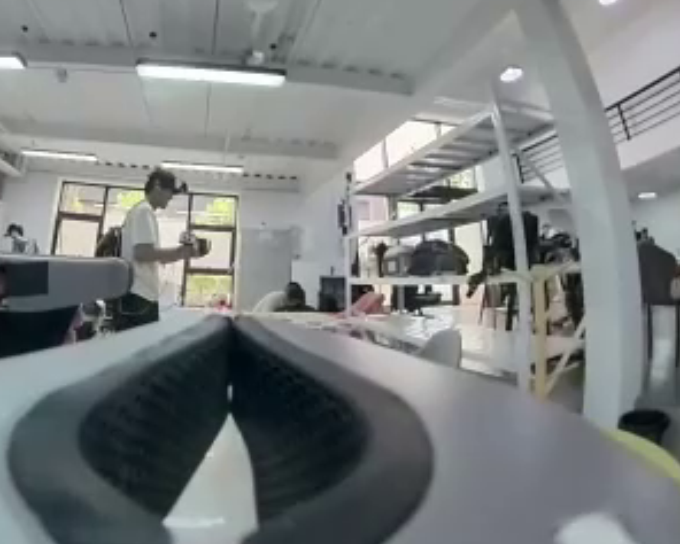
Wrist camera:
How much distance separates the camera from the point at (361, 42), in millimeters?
I'd estimate 2648 millimeters.
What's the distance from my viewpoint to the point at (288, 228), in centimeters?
About 615.5 centimeters.
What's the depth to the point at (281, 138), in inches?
Depth: 184.9 inches.
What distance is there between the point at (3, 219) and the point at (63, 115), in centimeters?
Looks like 280.5 centimeters.
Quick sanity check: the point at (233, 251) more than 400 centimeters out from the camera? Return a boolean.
True
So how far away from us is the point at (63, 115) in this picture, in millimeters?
Roughly 3255 millimeters from the viewpoint.
